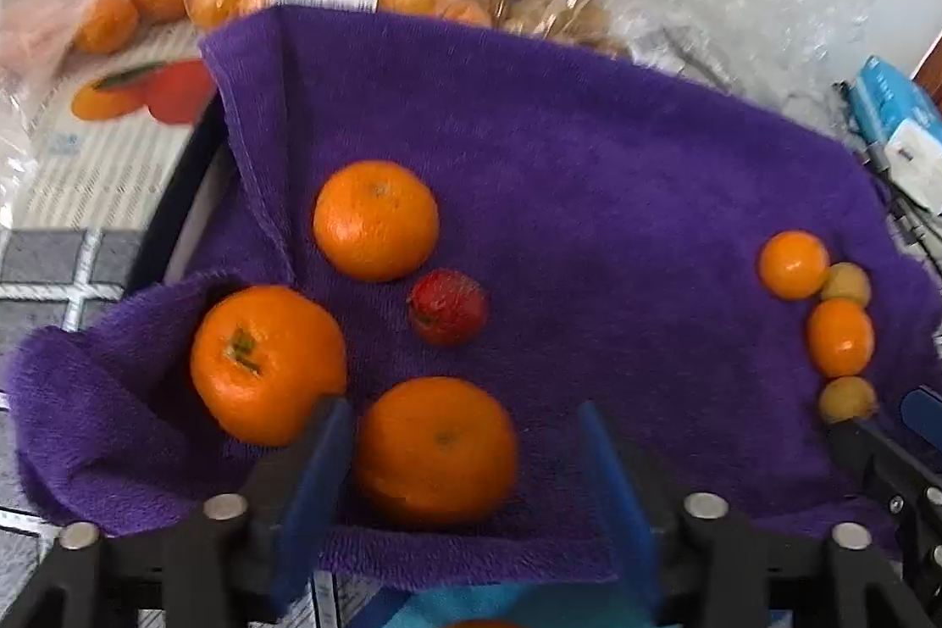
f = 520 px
Input: Is a finger opening of 0.06 m wide enough for the small red fruit seen at (447,305)? (Y/N)
Output: Y.
Input: To place the orange seen at (268,351) at the purple towel seen at (612,202), which direction across the image would it travel, left or right?
Output: right
Input: To reach the purple towel seen at (612,202), does the small red fruit seen at (447,305) need to go left or right, judging by the image?
Output: right
Input: Tell me whether the purple towel seen at (612,202) has to head closer to the camera or farther from the camera to reach the orange seen at (268,351).
Output: closer
